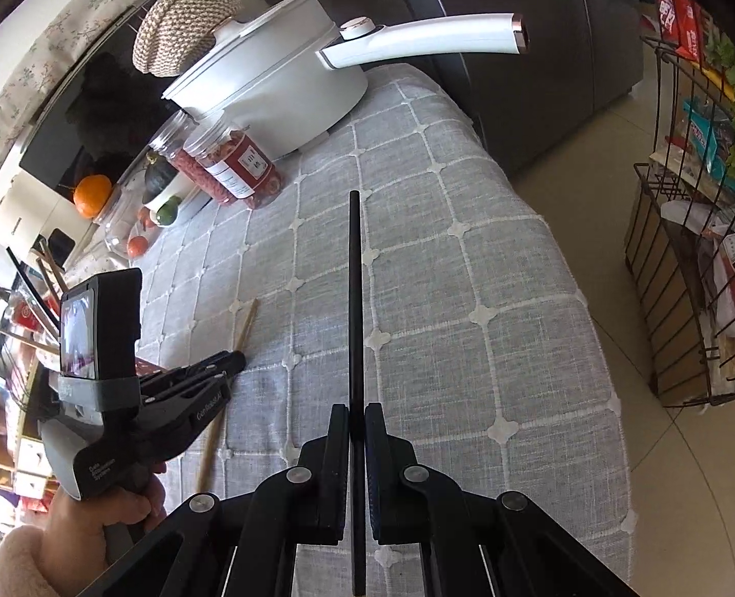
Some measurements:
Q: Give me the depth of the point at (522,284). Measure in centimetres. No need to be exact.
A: 18 centimetres
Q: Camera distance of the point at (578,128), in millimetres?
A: 551 millimetres
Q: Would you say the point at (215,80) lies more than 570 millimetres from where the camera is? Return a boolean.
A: false
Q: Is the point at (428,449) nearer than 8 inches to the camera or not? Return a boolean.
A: true
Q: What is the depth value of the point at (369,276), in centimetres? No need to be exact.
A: 24 centimetres
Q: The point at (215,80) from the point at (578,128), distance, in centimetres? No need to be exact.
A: 75 centimetres
